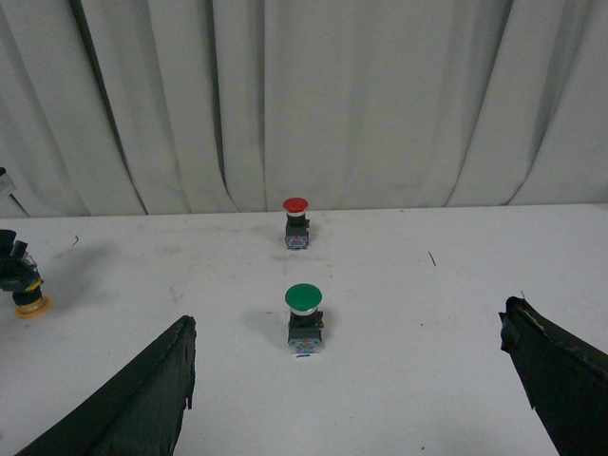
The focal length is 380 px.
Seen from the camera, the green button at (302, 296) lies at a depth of 15 in.
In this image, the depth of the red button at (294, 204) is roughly 23 in.
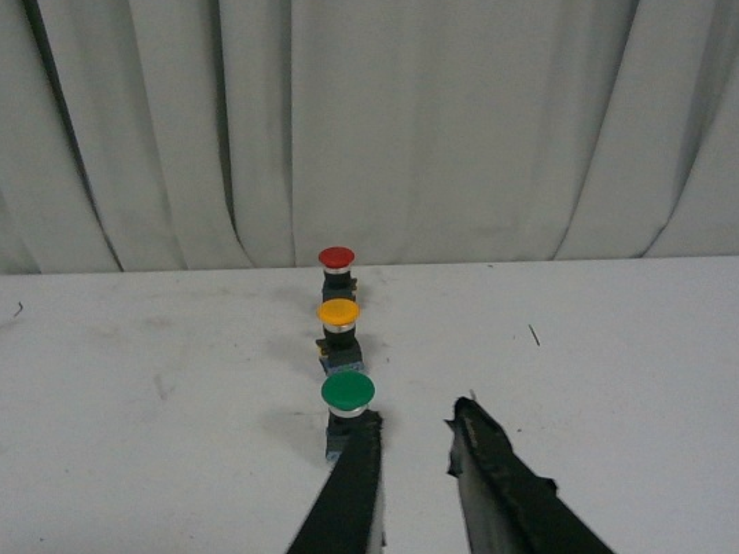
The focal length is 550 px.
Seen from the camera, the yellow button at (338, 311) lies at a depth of 19 in.
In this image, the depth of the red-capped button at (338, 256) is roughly 23 in.
